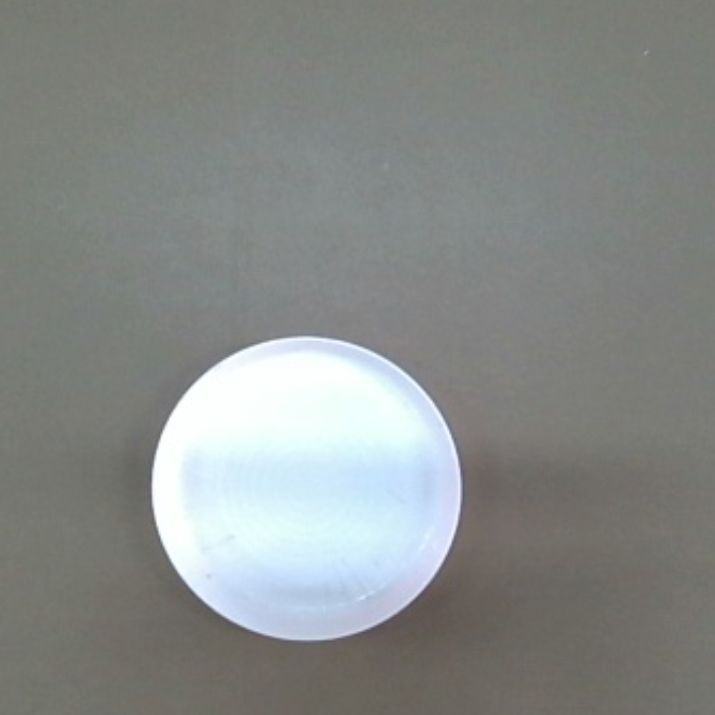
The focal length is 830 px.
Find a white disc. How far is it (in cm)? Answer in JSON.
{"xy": [305, 474], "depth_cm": 50.8}
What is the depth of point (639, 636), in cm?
52.8
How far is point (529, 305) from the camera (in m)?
0.495
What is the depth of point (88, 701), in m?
0.540
